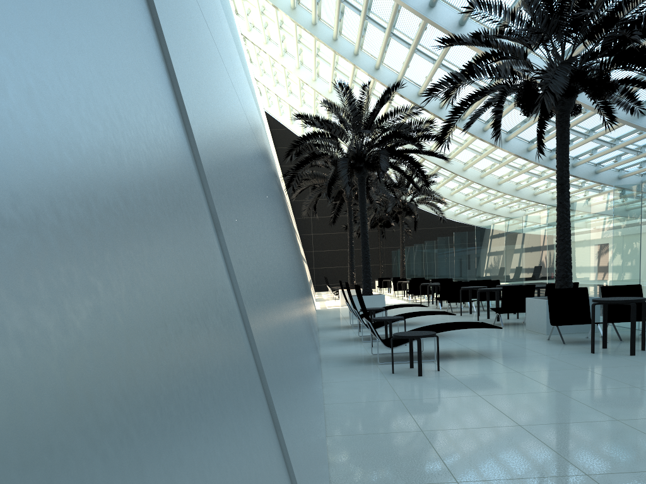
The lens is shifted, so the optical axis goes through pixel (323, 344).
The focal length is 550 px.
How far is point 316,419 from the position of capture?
396cm

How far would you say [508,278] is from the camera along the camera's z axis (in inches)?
619

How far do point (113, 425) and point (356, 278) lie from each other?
133ft

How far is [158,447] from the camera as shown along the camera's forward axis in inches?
31.1

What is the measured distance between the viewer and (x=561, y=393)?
563 centimetres

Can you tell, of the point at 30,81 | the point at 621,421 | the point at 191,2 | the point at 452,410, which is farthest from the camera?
the point at 452,410

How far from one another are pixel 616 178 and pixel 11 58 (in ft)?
82.1

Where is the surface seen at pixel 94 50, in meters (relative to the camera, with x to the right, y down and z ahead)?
(-0.43, -0.55, 1.03)

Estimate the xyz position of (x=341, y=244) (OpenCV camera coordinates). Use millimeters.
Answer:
(1367, -7312, 40415)

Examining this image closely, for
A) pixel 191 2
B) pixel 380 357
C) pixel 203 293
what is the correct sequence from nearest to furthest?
1. pixel 203 293
2. pixel 191 2
3. pixel 380 357

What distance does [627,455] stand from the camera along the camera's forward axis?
148 inches

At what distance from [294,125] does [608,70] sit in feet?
105

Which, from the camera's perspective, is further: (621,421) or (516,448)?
(621,421)

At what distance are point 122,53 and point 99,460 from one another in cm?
103

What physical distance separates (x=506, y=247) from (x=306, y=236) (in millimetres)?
26012

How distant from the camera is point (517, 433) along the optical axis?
4378 millimetres

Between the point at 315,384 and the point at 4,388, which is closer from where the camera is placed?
the point at 4,388

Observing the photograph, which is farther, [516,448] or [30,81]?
[516,448]

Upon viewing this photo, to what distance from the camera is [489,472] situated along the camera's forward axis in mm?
3587

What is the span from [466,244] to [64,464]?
71.6 ft

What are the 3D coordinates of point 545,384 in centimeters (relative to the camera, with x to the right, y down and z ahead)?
(246, 45, 608)

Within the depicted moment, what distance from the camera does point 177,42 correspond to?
6.87ft

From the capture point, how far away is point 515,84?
964 centimetres
